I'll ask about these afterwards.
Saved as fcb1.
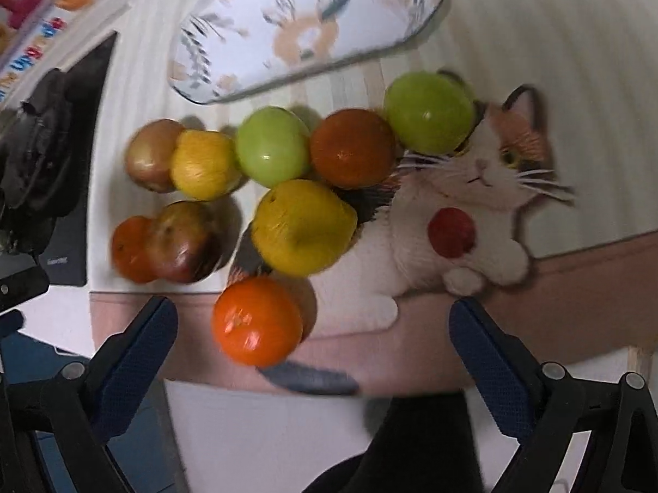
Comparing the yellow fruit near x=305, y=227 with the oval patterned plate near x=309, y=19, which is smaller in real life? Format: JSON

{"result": "yellow fruit"}

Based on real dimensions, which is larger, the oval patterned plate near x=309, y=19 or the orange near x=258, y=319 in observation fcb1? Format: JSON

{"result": "oval patterned plate"}

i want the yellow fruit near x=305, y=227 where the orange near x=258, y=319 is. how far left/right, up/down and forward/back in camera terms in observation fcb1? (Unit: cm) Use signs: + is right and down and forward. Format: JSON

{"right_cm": -3.1, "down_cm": 6.0, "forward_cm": 0.8}

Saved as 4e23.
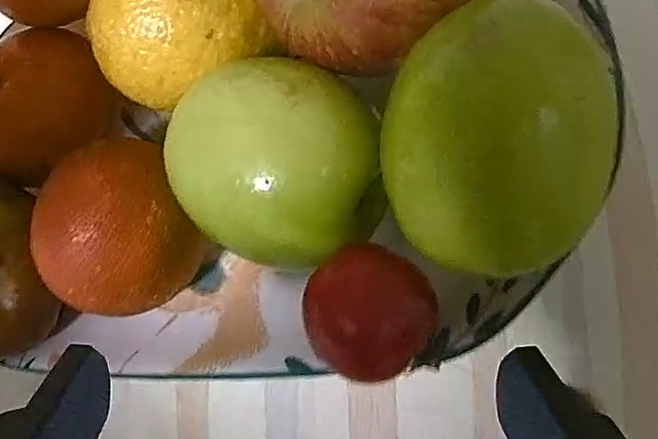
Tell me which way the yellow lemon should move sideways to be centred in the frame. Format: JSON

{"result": "right"}

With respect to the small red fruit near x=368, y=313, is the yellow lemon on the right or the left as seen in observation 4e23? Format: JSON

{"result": "left"}

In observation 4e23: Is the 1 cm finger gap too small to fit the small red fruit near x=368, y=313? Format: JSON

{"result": true}

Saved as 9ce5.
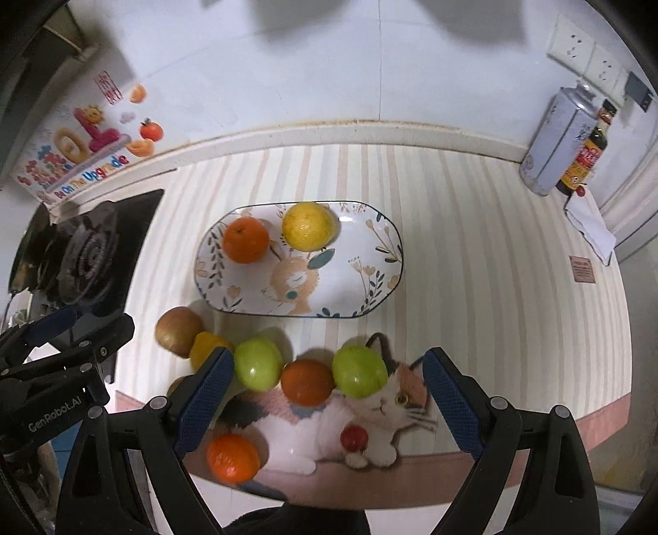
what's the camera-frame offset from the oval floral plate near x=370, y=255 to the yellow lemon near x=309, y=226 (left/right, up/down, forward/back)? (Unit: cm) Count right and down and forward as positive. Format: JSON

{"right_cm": -7.5, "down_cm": -2.9, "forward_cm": -3.5}

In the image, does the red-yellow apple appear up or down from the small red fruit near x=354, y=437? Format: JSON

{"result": "up"}

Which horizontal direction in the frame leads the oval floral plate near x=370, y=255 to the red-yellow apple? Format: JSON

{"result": "left"}

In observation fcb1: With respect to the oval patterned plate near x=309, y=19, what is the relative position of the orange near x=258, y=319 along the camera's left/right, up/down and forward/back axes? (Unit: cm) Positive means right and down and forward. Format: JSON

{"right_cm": -3.2, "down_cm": 24.4, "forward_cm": -7.6}

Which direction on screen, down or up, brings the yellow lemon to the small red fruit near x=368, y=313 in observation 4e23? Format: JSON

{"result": "down"}

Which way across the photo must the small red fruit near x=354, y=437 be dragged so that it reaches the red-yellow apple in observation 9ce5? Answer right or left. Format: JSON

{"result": "left"}

